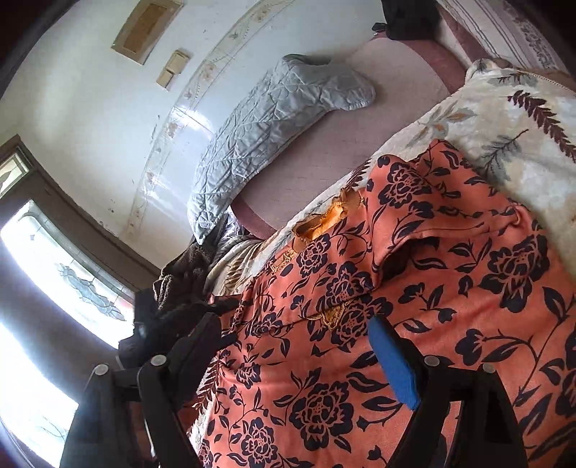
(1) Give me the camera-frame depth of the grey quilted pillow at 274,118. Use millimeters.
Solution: 415 millimeters.
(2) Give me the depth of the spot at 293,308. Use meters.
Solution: 0.308 meters.
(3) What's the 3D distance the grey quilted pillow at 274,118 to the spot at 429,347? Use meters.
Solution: 0.481 meters.
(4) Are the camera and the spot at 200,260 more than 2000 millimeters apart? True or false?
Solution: False.
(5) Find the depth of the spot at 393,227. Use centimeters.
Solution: 19.2 centimeters.
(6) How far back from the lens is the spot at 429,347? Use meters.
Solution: 0.134 meters.
